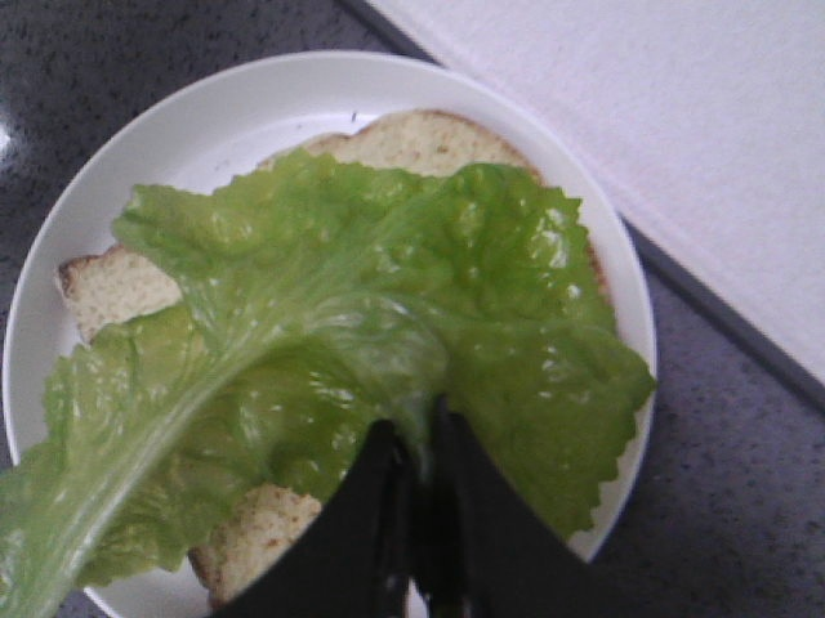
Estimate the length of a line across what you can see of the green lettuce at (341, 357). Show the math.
Physical size ≈ 13.2 cm
Edge pixels: (46, 403), (612, 315)
Size in pixels = √((612 - 46)² + (403 - 315)²) = 573 px
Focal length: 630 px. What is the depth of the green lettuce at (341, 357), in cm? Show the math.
Depth = focal length × physical size / size in pixels = 630 × 13.2 / 573 = 14.5 cm
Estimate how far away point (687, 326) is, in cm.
20.2
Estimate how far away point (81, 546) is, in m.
0.121
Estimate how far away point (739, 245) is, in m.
0.202
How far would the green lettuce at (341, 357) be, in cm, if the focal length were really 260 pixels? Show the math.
Depth = focal length × physical size / size in pixels = 260 × 13.2 / 573 = 6.0 cm
